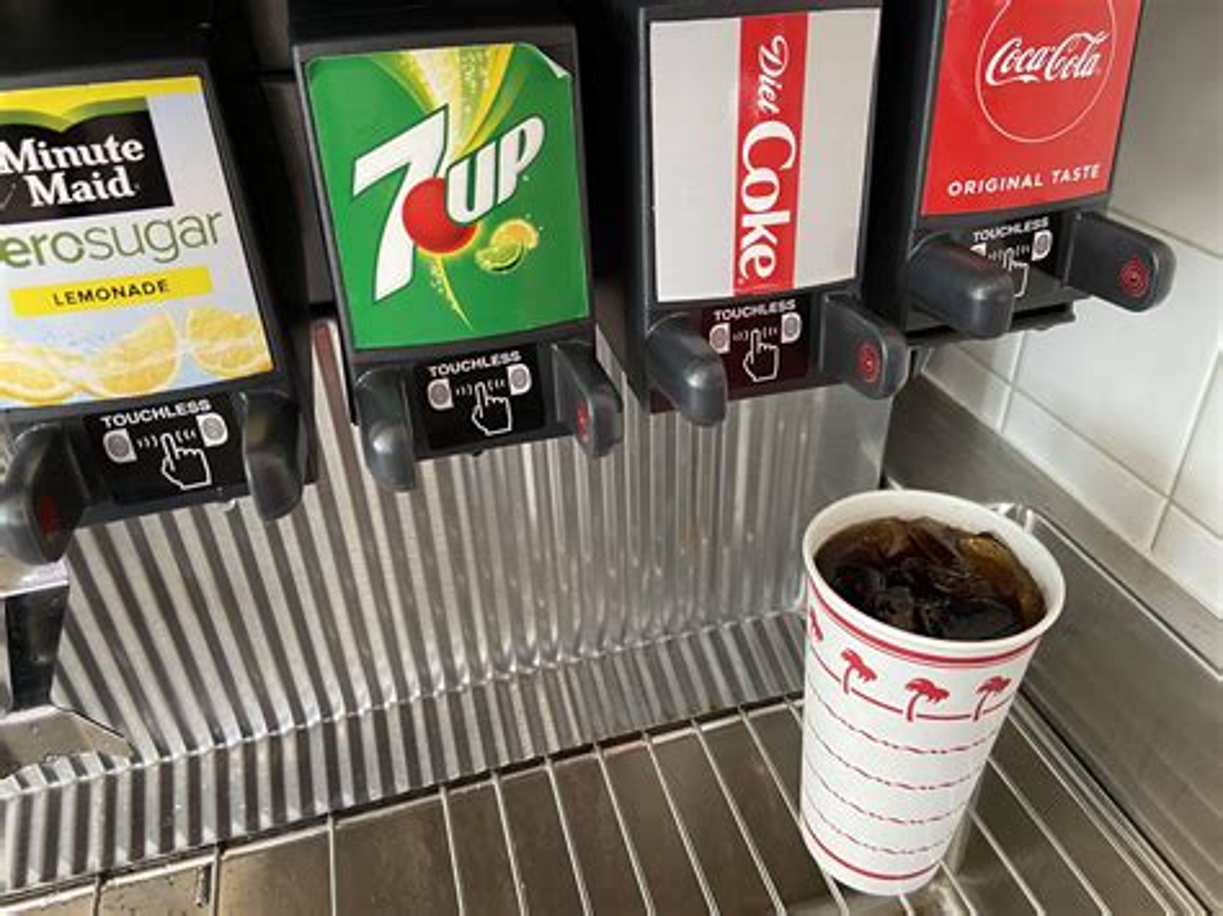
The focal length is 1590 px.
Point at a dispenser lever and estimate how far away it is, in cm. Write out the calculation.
Pixel: (274, 452)
Opposite edges: (269, 390), (279, 517)
Size in the image = sqrt((279 - 269)^2 + (517 - 390)^2) = 127 px
True size: about 4.0 cm
Distance from the camera = focal length * true size / size in the image = 1590 * 4.0 / 127 = 50.1 cm
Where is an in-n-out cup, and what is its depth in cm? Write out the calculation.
Pixel: (904, 708)
Opposite edges: (863, 888), (945, 496)
Size in the image = sqrt((945 - 863)^2 + (888 - 496)^2) = 400 px
True size: about 16.1 cm
Distance from the camera = focal length * true size / size in the image = 1590 * 16.1 / 400 = 64.0 cm
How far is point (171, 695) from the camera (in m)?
0.760
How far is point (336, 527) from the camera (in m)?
0.727
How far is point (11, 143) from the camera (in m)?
0.467
